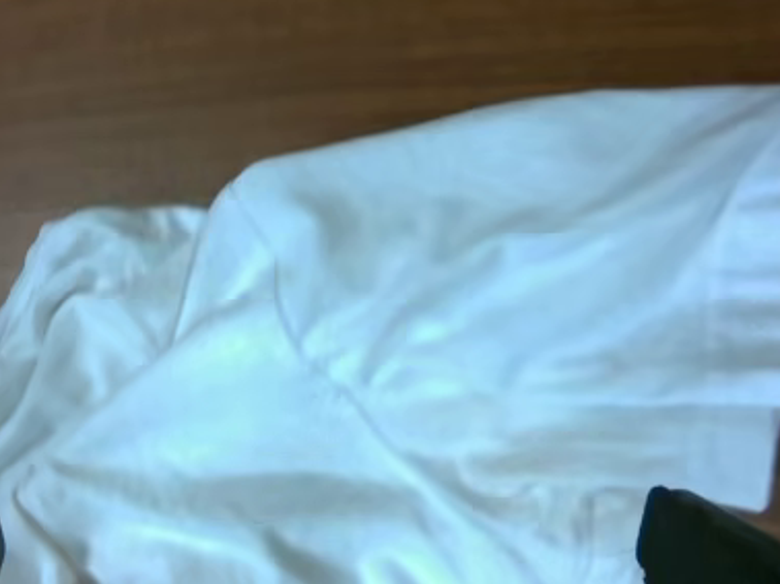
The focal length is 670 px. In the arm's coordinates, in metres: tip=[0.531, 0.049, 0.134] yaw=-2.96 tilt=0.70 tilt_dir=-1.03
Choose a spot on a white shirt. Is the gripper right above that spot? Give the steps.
White shirt: at (329, 401)
Spot straight below the gripper: (452, 461)
Offset right in the picture ≈ -0.044 m
Offset up in the picture ≈ 0.020 m
Picture right, in the arm's axes = (cos(yaw), sin(yaw)) = (cos(-2.96), sin(-2.96)) = (-0.984, -0.181)
Picture up, in the arm's axes = (-sin(yaw), cos(yaw)) = (0.181, -0.984)
Move = offset right × picture right + offset up × picture up = -0.044 × (-0.984, -0.181) + 0.020 × (0.181, -0.984) = (0.047, -0.012) m
New position = tip + move = (0.531, 0.049) + (0.047, -0.012) = (0.578, 0.037) m
Length of the move = √(0.047² + (-0.012)²) = 0.049 m
Lined up (within 0.02 m)? 0.049 ≥ 0.02, so no
